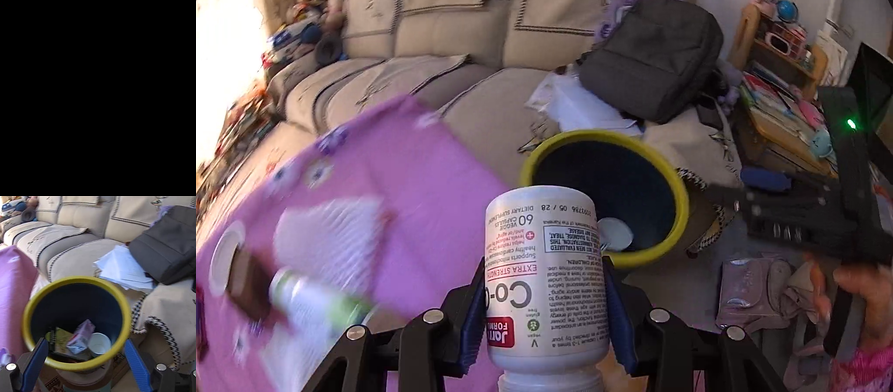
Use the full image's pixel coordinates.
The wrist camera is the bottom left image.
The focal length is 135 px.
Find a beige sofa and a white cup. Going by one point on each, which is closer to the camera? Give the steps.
Beige sofa: pixel (83, 213), depth ≈ 105.3 cm
White cup: pixel (99, 344), depth ≈ 39.9 cm
Compare the depths: 39.9 < 105.3
Closer to the camera: white cup
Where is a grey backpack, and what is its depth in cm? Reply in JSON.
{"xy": [177, 244], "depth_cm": 39.8}
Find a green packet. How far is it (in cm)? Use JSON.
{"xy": [61, 338], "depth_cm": 36.9}
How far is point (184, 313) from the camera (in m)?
0.325
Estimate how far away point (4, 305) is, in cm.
24.1
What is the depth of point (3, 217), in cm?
153.2
